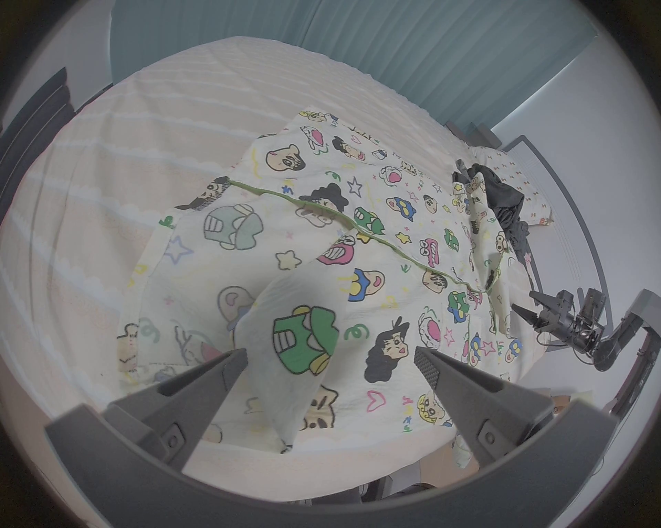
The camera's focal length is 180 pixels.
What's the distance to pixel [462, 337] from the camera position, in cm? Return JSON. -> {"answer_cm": 20.1}
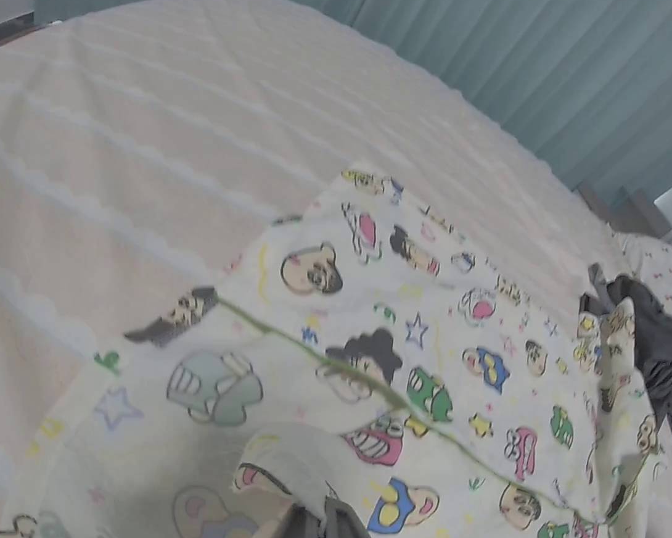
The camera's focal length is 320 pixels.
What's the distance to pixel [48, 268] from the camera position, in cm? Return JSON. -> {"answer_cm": 14.7}
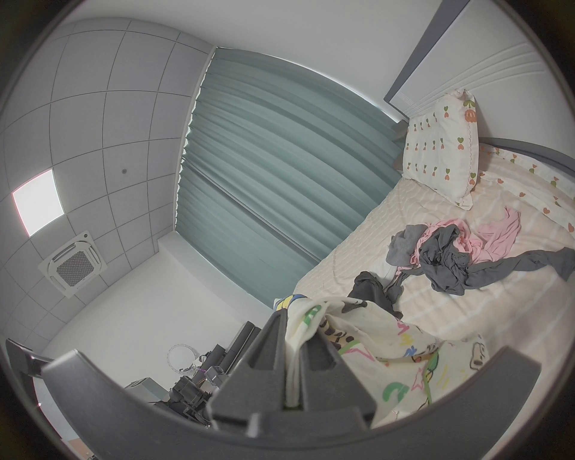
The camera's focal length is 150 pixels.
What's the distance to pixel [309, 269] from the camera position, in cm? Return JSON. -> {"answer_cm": 204.7}
